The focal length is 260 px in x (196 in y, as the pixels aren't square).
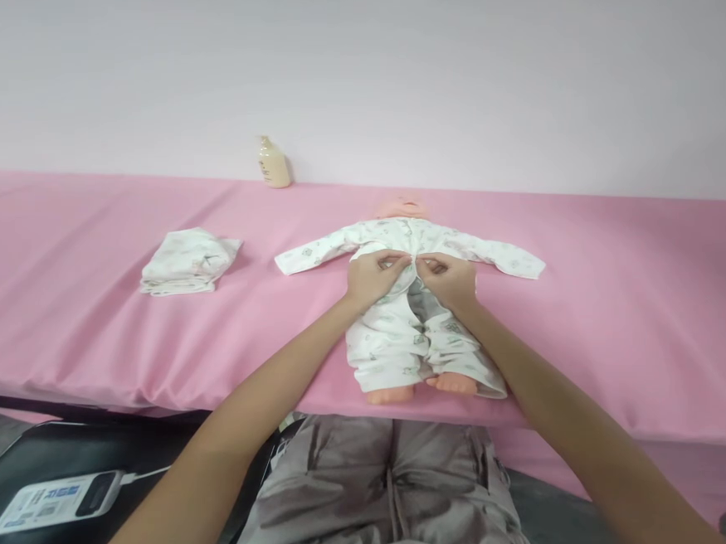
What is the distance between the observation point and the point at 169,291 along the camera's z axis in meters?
0.438

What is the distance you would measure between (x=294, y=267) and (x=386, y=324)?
0.766 feet

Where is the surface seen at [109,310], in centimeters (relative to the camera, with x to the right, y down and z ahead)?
(-38.5, 7.8, 40.9)

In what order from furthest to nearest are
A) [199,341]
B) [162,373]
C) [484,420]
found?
[199,341], [162,373], [484,420]

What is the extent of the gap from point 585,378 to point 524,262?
0.252 meters

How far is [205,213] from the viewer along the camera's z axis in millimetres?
673

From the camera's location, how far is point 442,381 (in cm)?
26.2

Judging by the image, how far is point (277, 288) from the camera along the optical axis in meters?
0.444

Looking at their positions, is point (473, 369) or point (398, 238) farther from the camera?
point (398, 238)

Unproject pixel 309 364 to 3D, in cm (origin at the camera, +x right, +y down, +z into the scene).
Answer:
(-5.8, 13.4, 28.7)

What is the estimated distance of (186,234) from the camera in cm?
50.9

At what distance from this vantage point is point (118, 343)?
0.359 metres

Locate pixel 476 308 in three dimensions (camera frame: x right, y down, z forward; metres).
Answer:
(0.141, 0.059, 0.314)

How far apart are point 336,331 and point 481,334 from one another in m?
0.174

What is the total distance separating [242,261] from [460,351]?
433 mm

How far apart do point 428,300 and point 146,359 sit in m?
0.379

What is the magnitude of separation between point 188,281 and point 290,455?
0.408 metres

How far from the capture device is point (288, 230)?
620 mm

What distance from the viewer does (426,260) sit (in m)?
0.365

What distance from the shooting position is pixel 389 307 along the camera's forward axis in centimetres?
32.5

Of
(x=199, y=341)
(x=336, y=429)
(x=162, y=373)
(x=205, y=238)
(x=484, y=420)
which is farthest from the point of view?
(x=205, y=238)

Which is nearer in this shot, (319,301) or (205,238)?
(319,301)

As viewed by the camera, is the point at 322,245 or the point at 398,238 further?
the point at 322,245
